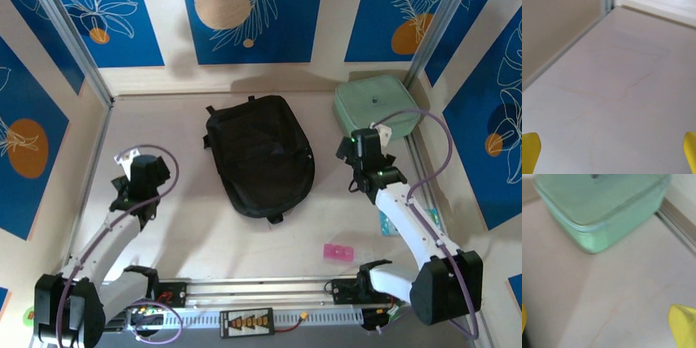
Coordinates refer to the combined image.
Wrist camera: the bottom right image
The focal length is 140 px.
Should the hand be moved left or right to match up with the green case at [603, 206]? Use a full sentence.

Relative to my fingers, the green case at [603, 206] is on my right.

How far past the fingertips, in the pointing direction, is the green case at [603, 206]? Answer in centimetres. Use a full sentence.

Along where the gripper points, the separation between its tips and the green case at [603, 206] is 21.2 cm.

